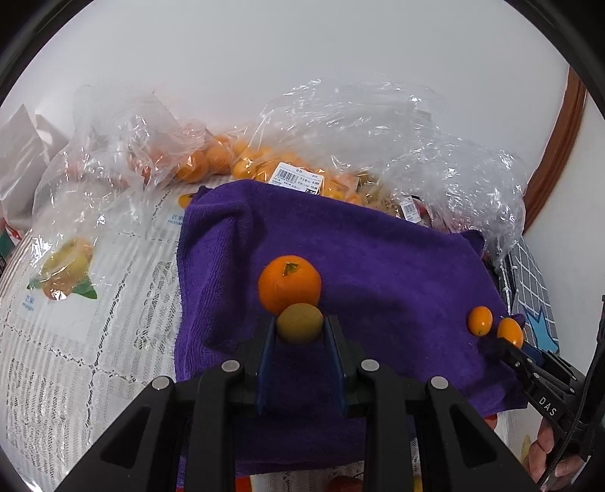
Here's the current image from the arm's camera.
Q: What depth would a depth sensor at the camera report for pixel <470, 148>?
A: About 9.4 inches.
Q: Is pixel <315, 424> farther from the camera than pixel <430, 188>? True or false?
A: False.
Q: Tell me if pixel <273, 268> is nearer to the camera than 8 inches. True or false?
A: True.
Q: distance pixel <470, 148> and pixel <430, 188>
A: About 3.7 inches.
Q: What's the distance to pixel <221, 100> from the camera position?
A: About 10.4 inches.
Q: Checking: how far is pixel <221, 100> from pixel <349, 144>?
A: About 7.8 inches.
